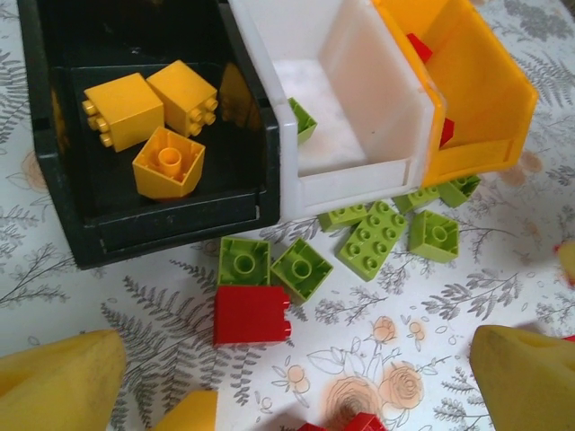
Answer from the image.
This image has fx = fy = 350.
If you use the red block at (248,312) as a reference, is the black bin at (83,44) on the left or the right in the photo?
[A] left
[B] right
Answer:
A
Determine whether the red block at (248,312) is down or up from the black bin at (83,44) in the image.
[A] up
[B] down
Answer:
B
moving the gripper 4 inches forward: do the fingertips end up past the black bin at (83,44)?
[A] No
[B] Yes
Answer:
A
